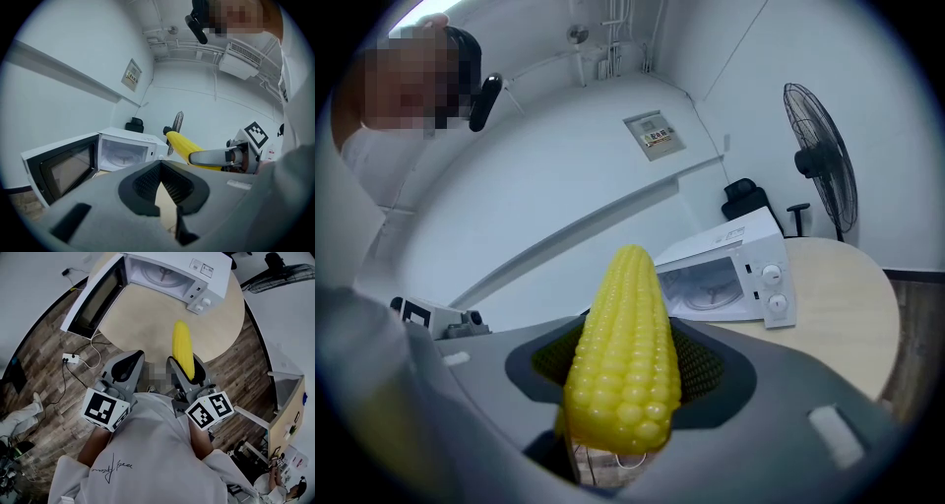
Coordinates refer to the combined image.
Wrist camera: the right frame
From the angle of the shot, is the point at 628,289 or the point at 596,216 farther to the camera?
the point at 596,216

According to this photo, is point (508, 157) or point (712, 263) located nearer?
point (712, 263)

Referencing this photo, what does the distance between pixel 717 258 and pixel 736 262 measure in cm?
4.7

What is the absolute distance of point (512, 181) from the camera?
112.2 cm

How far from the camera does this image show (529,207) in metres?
1.144

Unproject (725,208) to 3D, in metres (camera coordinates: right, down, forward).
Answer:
(0.923, -0.380, 1.266)

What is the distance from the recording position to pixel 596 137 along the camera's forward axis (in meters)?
1.193

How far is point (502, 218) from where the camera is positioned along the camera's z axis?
111.6 centimetres

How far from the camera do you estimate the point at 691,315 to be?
18.64 inches

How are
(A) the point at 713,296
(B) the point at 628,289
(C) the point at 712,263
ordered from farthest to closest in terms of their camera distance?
1. (C) the point at 712,263
2. (A) the point at 713,296
3. (B) the point at 628,289

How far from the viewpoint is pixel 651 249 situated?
1384mm

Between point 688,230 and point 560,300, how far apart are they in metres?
1.421

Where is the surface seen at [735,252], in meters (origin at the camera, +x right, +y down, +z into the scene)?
(0.247, 0.009, 0.309)

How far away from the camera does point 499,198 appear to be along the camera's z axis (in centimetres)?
110.9

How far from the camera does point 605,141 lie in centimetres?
120.3

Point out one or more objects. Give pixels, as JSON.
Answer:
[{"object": "corn", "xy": [625, 344]}]

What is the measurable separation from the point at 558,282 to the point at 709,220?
1568mm

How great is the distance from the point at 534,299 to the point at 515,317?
1.121 ft
